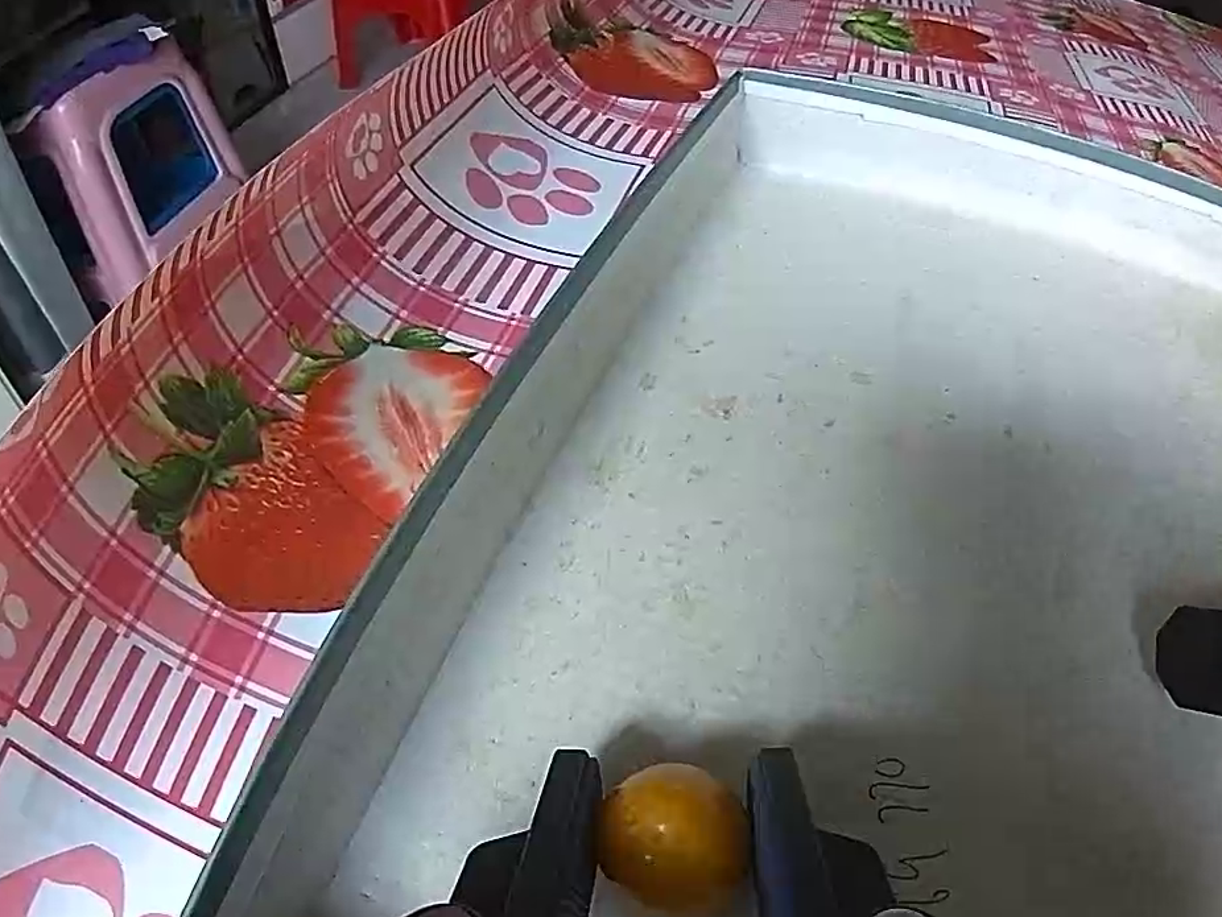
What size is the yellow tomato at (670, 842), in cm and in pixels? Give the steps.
True size ≈ 1.9 cm
Edges: (634, 894), (717, 779)
Apparent size = √((717 − 634)² + (894 − 779)²) = 142 px
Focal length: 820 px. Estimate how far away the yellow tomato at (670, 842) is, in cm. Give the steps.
Distance from the camera = focal length × true size ÷ apparent size = 820 × 1.9 ÷ 142 = 11.0 cm
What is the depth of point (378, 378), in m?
0.182
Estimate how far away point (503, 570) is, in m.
0.157
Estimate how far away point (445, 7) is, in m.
1.468
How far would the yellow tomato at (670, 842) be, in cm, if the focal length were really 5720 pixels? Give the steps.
Distance from the camera = focal length × true size ÷ apparent size = 5720 × 1.9 ÷ 142 = 76.5 cm
